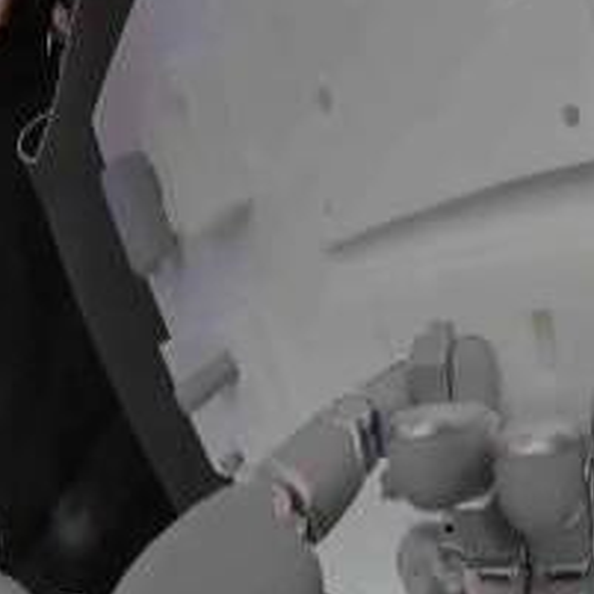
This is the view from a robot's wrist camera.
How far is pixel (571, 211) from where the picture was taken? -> 9.7 cm
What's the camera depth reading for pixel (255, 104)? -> 17.8 cm
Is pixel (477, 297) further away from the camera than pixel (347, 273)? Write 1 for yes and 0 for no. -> 0
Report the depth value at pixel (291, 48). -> 15.4 cm
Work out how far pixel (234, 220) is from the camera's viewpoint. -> 21.4 cm
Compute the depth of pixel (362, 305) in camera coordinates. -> 16.3 cm
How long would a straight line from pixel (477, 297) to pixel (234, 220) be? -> 13.3 cm
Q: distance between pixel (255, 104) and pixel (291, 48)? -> 3.0 cm
